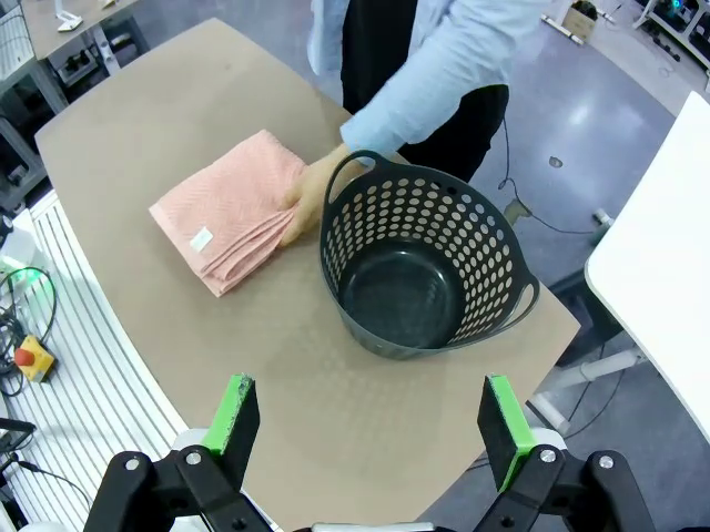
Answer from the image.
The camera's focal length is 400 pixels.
* **3D dist the towel at (227, 214) to the spot at pixel (606, 331):** 127.5 cm
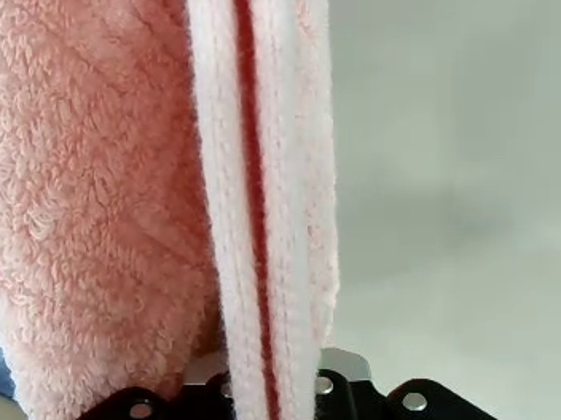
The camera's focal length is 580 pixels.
* **3D dist the spot at pixel (553, 155) to the spot at pixel (356, 283):** 21.7 cm
